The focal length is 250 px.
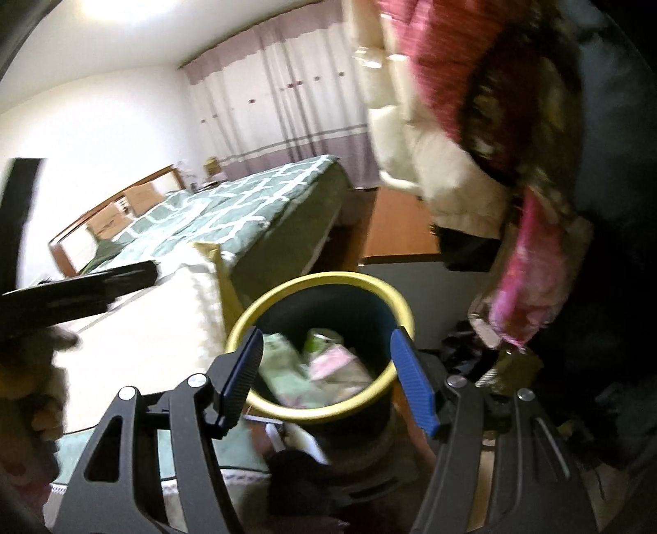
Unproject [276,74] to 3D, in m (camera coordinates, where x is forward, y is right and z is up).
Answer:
(2.344, -0.589, 2.347)

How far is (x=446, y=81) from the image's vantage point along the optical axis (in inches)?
5.44

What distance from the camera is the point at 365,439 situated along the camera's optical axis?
38.0cm

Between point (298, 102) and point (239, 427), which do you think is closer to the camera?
point (239, 427)

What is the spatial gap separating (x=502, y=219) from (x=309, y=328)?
0.337 meters

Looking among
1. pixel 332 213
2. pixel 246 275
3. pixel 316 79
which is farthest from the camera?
pixel 316 79

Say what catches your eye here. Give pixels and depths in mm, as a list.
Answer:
- carton (333, 362): 330 mm
- bin (263, 304): 375 mm

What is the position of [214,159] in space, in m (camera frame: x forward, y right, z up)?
(3.170, -1.613, 1.573)

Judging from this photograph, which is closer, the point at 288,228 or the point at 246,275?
the point at 246,275

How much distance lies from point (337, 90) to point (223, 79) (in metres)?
1.579

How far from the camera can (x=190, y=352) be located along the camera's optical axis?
25.0 centimetres

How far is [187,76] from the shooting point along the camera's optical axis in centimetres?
250.5

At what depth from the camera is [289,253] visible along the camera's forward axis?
1.200 meters

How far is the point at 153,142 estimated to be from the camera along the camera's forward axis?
7.726ft

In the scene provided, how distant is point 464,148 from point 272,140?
3.199 meters

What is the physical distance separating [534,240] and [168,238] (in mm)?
1613

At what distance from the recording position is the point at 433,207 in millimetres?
267

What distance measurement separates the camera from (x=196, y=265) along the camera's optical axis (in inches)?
17.29
